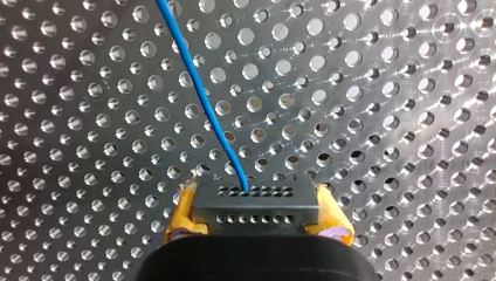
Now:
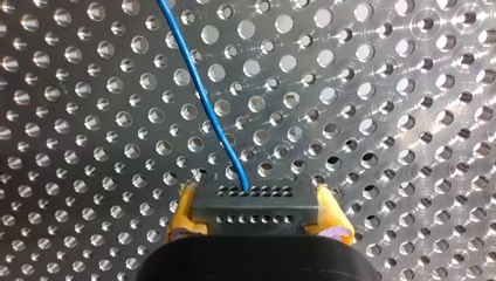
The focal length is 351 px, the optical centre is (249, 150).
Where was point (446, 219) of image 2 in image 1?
[460, 210]
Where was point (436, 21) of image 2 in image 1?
[456, 26]
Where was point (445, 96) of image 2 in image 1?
[462, 95]
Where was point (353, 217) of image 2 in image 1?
[374, 207]
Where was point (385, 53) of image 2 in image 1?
[408, 54]
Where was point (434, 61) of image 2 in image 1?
[453, 62]
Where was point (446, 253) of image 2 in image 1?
[460, 242]
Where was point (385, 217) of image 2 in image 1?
[404, 207]
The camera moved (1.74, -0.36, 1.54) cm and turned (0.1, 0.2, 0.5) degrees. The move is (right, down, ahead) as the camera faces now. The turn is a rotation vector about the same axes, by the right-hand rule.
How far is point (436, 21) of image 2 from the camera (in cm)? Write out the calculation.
Same point in image 1: (456, 26)
Lens distortion: small
Without the rotation = (456, 26) rotated by (-0.1, -0.2, -0.5) degrees = (453, 25)
Shift in x = 453 − 436 = 17 px
Pixels from centre = 453 − 249 = 204 px
Depth = (focal length × move right − pixels from centre × move ahead) / shift = (351 × 1.74 − 204 × 1.54) / 17 = (610.74 − 314.16) / 17 = 296.58 / 17 = 17.4 cm
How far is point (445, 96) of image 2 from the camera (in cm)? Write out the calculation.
Same point in image 1: (462, 95)
Lens distortion: small
Without the rotation = (462, 95) rotated by (-0.1, -0.2, -0.5) degrees = (460, 94)
Shift in x = 460 − 445 = 15 px
Pixels from centre = 460 − 249 = 211 px
Depth = (focal length × move right − pixels from centre × move ahead) / shift = (351 × 1.74 − 211 × 1.54) / 15 = (610.74 − 324.94) / 15 = 285.8 / 15 = 19.1 cm
